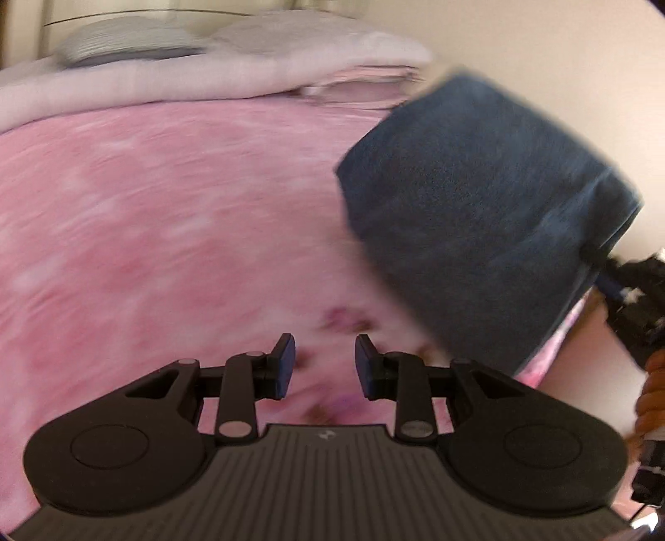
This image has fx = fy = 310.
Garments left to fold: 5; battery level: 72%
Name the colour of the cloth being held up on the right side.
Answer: The cloth is dark blue.
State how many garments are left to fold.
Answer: 5 garments
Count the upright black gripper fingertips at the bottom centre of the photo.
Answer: Two fingertips.
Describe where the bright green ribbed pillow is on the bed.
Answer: The ribbed pillow is grey, not bright green, and it lies at the head of the bed on the left.
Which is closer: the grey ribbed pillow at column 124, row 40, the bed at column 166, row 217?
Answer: The bed.
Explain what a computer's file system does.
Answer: A file system organises how data is stored, named and found on a storage device.
